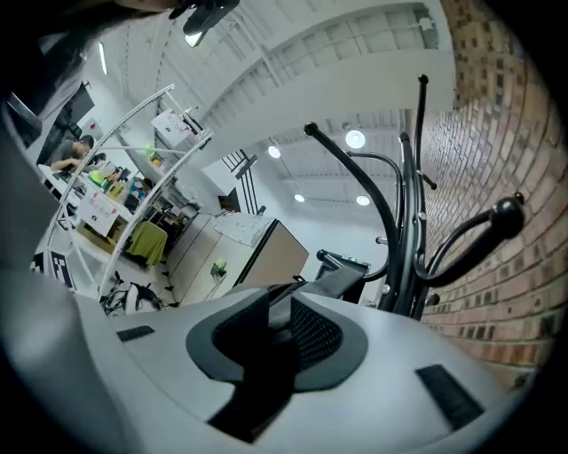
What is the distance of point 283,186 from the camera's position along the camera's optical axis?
19.757 feet

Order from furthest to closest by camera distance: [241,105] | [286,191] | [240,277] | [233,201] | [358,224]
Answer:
[286,191], [358,224], [233,201], [241,105], [240,277]

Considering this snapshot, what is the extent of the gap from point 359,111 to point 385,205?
3.311 feet

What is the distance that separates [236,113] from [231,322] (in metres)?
2.309

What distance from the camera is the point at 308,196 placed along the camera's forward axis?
6.276 metres

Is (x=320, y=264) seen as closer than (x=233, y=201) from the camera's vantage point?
No

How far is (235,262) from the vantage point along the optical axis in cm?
135.9

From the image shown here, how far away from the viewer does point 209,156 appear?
2.157 metres

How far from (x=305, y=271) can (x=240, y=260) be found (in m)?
4.003

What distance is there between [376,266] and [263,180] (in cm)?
511.8

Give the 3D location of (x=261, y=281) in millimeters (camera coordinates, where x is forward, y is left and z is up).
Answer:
(1350, 216, -602)

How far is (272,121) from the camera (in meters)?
1.074

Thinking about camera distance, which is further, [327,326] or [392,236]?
[392,236]

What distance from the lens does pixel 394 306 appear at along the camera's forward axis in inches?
3.96

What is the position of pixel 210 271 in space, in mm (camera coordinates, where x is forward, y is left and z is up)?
(1389, 815, -539)

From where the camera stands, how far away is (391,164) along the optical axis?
22.1cm

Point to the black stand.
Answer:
(415,176)

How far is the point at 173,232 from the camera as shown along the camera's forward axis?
3.065 meters
